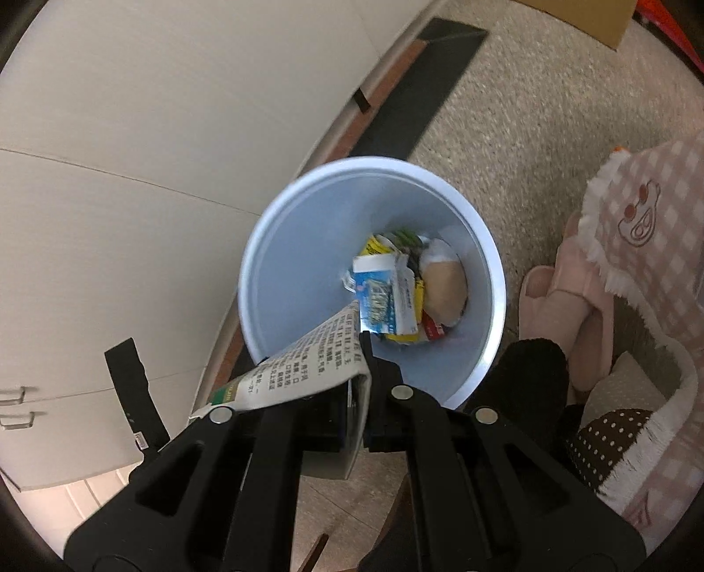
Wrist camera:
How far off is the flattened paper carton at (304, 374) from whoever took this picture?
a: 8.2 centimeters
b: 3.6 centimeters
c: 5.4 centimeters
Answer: a: 8.2 centimeters
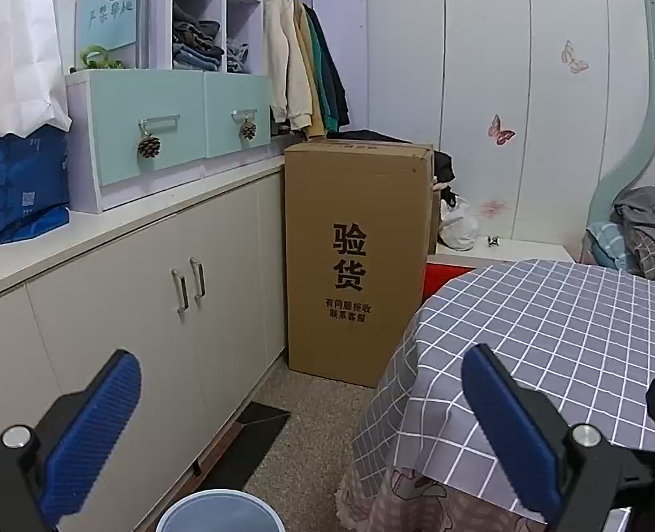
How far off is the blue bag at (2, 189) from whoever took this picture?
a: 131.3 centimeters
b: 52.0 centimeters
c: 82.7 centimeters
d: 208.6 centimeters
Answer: b: 52.0 centimeters
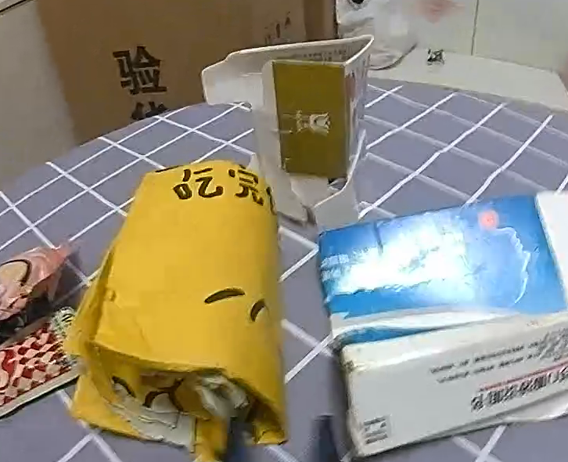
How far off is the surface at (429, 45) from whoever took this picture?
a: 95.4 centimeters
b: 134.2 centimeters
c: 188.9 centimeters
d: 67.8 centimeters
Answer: b: 134.2 centimeters
